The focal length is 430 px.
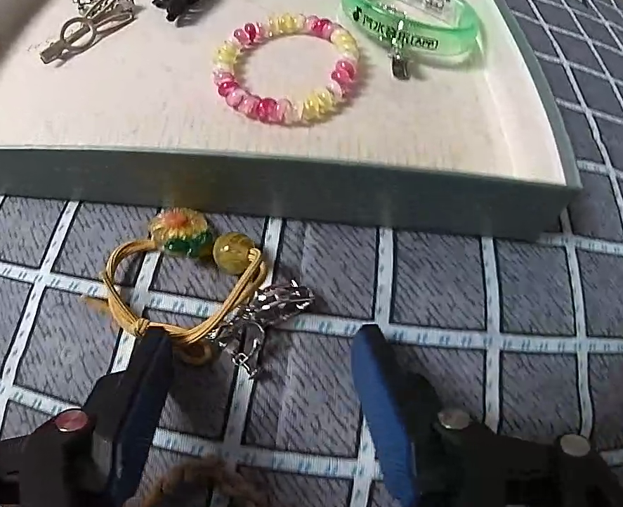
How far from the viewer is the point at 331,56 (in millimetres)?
187

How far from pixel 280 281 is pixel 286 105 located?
0.231 feet

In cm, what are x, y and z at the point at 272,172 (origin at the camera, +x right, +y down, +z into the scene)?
(-1.1, -2.3, 12.4)

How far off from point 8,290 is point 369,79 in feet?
0.569

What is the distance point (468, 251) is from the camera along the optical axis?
5.86 inches

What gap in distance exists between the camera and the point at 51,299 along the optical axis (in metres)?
0.129

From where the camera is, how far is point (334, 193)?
0.434 feet

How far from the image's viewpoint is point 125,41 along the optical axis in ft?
0.616

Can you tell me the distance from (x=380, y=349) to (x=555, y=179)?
9.0 centimetres

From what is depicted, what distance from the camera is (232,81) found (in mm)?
166

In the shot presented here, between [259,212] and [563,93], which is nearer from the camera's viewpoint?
[259,212]

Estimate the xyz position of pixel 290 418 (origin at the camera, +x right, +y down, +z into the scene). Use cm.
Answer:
(-0.5, 4.8, 12.0)

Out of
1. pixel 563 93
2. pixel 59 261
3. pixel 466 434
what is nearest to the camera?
pixel 466 434

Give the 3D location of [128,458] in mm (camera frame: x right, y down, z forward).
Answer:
(-34, 41, 72)

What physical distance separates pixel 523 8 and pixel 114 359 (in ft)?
1.040

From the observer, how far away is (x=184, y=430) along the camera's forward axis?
115mm

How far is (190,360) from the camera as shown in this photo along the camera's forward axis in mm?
124

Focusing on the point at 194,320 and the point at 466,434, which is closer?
the point at 466,434

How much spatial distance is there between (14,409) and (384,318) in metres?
0.125

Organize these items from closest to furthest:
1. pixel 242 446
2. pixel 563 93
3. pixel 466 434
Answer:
pixel 466 434 < pixel 242 446 < pixel 563 93

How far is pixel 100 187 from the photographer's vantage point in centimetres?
13.6

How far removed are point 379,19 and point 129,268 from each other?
15.3 cm
